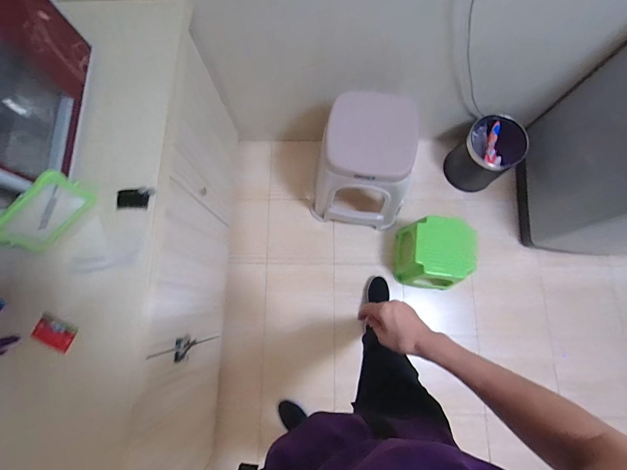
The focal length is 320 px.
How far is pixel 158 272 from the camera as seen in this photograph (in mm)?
720

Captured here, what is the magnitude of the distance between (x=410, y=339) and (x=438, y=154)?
1.073 metres

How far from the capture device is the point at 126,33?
0.730 metres

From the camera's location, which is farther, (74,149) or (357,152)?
(357,152)

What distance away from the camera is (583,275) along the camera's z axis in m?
1.279

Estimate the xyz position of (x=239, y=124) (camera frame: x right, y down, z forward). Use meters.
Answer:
(-0.312, -0.464, 1.349)

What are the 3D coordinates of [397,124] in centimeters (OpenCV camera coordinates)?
(25.1, -33.1, 95.7)

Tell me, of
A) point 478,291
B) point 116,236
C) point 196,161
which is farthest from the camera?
point 478,291

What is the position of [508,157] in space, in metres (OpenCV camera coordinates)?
(0.748, -0.298, 1.231)

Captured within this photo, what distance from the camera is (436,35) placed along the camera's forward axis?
0.942 metres

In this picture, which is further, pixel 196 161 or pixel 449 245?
pixel 449 245

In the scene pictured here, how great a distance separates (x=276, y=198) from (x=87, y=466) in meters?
1.026

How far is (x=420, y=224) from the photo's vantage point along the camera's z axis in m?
1.101

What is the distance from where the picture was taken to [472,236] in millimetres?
1066

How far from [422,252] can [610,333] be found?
0.991 meters

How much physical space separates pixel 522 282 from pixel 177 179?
4.036 ft

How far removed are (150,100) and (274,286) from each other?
81.5 centimetres

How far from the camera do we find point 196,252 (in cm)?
98.8

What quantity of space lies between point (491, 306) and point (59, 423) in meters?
1.343

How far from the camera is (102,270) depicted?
663mm

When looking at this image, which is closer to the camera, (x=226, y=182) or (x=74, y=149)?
(x=74, y=149)

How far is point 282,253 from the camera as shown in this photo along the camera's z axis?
1355mm

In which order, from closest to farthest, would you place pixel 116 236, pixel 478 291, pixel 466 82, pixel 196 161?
pixel 116 236, pixel 196 161, pixel 466 82, pixel 478 291
